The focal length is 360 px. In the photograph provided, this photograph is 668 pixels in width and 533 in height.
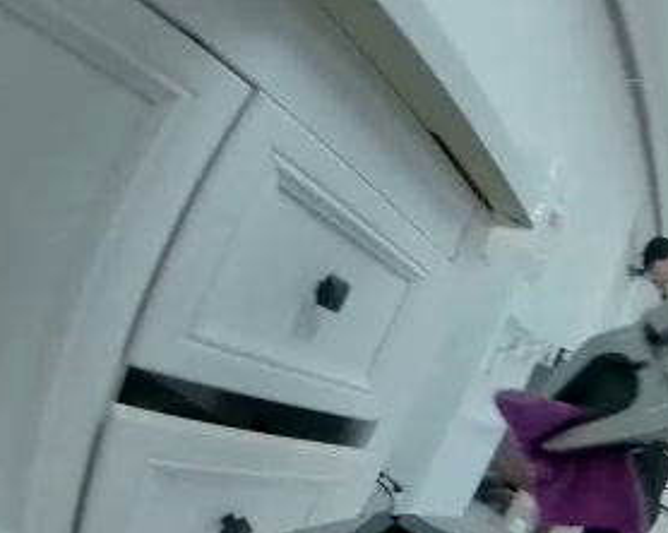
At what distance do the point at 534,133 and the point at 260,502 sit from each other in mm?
1558

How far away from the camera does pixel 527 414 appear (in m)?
0.228

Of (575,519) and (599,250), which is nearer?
(575,519)

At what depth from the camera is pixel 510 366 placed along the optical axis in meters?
0.948

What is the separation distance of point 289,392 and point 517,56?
1.449 meters

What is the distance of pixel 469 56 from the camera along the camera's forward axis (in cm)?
105.5

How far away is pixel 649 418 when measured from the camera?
170 millimetres

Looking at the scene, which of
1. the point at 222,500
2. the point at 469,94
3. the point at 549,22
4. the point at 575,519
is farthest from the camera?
the point at 549,22

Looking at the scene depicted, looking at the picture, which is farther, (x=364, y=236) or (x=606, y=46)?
(x=606, y=46)

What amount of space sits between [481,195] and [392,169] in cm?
16.7

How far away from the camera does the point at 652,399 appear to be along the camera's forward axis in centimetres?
17.4

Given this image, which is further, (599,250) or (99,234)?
(599,250)

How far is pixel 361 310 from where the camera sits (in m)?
0.374

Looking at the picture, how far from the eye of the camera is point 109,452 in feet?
0.770

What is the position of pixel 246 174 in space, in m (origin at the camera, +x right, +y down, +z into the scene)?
(-0.067, -0.071, 0.283)

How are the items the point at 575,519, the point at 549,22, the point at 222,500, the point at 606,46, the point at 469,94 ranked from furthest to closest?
the point at 606,46 → the point at 549,22 → the point at 469,94 → the point at 222,500 → the point at 575,519

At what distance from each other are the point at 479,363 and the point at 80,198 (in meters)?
0.885

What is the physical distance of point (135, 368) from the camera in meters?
0.259

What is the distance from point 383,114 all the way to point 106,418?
0.355 m

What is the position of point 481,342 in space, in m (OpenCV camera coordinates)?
(0.391, 0.194, 0.892)

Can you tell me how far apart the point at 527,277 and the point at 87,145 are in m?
1.144

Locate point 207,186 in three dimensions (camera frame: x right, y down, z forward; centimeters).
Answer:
(-9.2, -6.0, 26.9)

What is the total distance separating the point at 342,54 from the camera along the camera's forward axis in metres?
0.312
